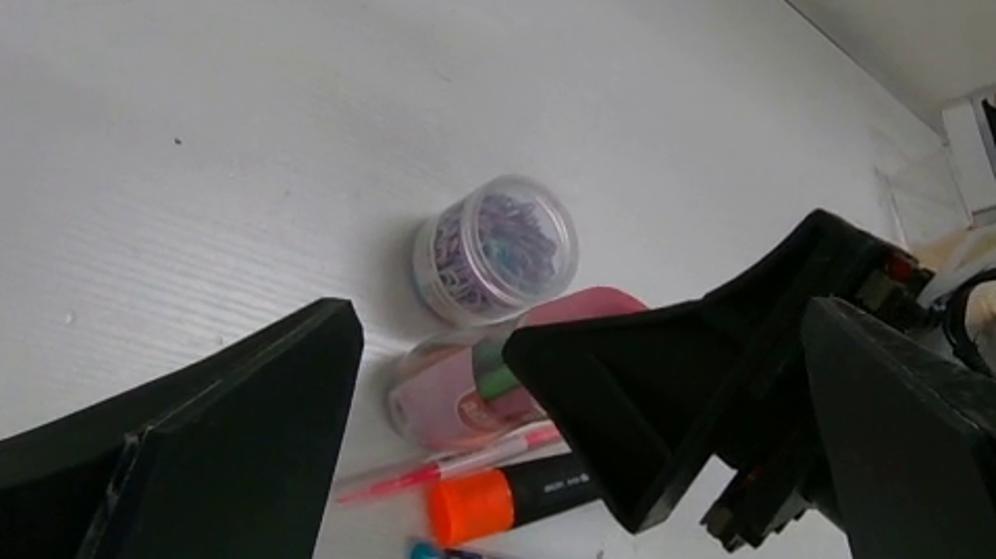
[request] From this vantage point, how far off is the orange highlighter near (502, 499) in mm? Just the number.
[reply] 342
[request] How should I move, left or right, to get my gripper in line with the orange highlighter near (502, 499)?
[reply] left
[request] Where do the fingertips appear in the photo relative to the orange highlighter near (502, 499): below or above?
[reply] above
